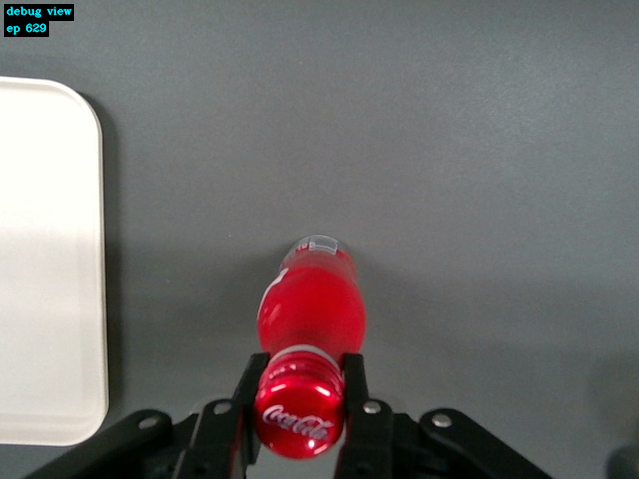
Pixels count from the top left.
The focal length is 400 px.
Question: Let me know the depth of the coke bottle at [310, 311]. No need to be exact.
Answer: roughly 17 centimeters

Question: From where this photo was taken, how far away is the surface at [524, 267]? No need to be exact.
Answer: roughly 29 centimeters

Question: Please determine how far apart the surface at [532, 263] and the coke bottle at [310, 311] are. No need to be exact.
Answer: roughly 20 centimeters

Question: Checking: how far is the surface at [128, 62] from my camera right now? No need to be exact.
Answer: roughly 27 centimeters

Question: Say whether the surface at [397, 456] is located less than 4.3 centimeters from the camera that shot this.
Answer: nope

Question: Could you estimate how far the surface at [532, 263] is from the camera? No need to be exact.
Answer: roughly 29 centimeters

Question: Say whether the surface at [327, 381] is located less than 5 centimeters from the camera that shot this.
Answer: nope

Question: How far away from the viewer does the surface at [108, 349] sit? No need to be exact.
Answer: roughly 30 centimeters

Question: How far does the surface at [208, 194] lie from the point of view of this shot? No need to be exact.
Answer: roughly 28 centimeters

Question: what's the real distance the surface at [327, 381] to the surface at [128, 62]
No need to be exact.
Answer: roughly 25 centimeters

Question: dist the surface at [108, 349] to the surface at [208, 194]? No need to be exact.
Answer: roughly 14 centimeters

